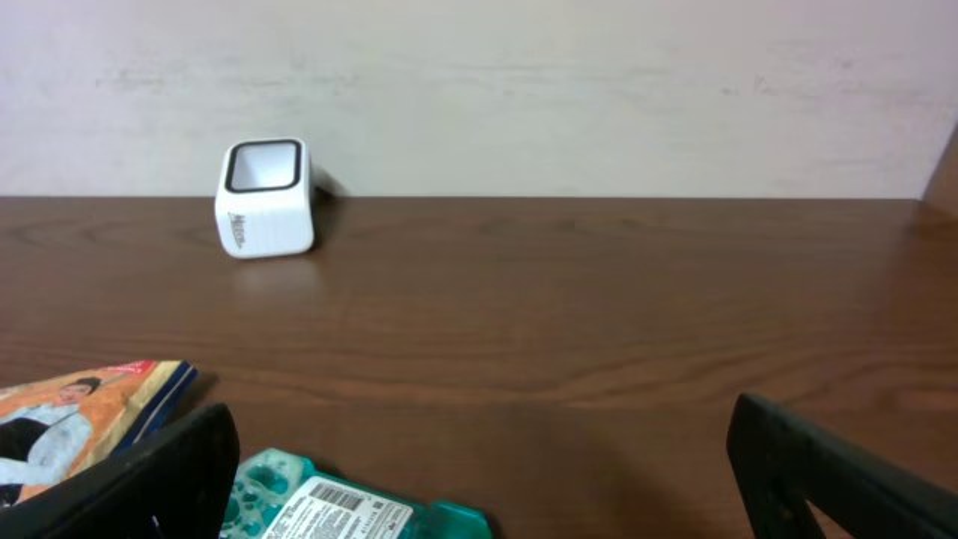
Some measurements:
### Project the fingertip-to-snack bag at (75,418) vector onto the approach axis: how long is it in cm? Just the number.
11.6

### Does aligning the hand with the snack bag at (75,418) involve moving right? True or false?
false

